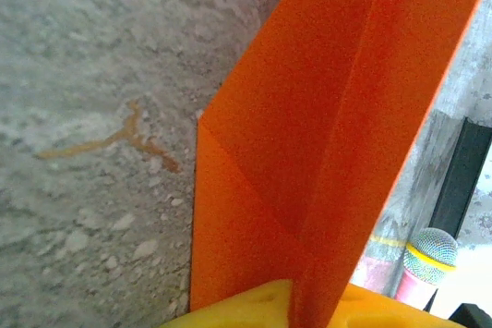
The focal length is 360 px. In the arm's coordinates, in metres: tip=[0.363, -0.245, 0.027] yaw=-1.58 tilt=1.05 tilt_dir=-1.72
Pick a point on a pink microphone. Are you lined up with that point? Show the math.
Pink microphone: at (432, 253)
Where the gripper would land, going straight down: (261, 276)
Error right in the image ≈ 0.223 m
Error up in the image ≈ -0.181 m (measured in the arm's xy plane; from this camera angle, the point appears above the landing spot)
Image right, in the arm's axes = (cos(yaw), sin(yaw)) = (cos(-1.58), sin(-1.58)) = (-0.009, -1.000)
Image up, in the arm's axes = (-sin(yaw), cos(yaw)) = (1.000, -0.009)
Move = error right × image right + error up × image up = 0.223 × (-0.009, -1.000) + (-0.181) × (1.000, -0.009) = (-0.183, -0.221) m
Target = tip + move = (0.363, -0.245) + (-0.183, -0.221) = (0.180, -0.466) m
Distance to move = √((-0.183)² + (-0.221)²) = 0.287 m
Lined up (within 0.02 m)? 0.287 ≥ 0.02, so no
